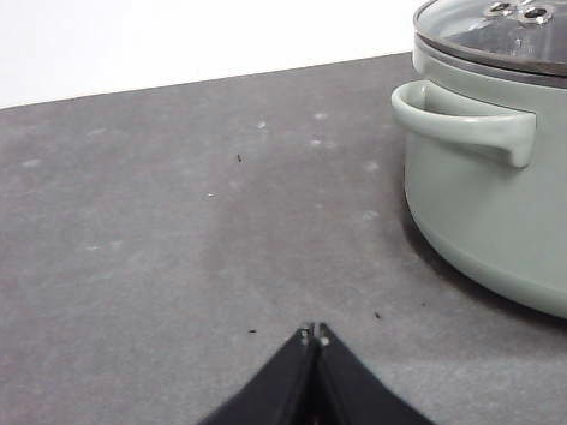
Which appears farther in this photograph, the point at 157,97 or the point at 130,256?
the point at 157,97

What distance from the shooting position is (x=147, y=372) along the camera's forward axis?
29.5 cm

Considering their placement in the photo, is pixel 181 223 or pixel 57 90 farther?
pixel 57 90

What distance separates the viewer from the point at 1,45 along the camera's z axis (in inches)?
28.51

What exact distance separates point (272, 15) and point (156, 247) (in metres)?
0.453

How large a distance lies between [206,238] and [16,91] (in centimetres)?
49.0

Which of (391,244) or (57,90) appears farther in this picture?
(57,90)

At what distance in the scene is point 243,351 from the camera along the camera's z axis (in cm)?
30.1

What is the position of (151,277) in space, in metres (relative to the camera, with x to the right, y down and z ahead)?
(-0.088, 0.044, 0.372)

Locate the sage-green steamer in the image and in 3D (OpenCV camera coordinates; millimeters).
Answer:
(557, 219), at (125, 3, 244)

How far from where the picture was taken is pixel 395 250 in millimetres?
364

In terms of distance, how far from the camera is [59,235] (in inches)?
17.17

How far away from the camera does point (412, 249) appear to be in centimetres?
36.3

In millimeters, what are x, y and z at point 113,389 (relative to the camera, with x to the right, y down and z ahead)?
(-88, 93, 288)

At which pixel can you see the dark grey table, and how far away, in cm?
(138,219), 44.5 cm

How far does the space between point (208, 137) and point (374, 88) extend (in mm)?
211

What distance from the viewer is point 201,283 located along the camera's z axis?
360 mm

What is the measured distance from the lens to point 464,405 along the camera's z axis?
24.9 centimetres

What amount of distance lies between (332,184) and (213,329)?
18.6cm
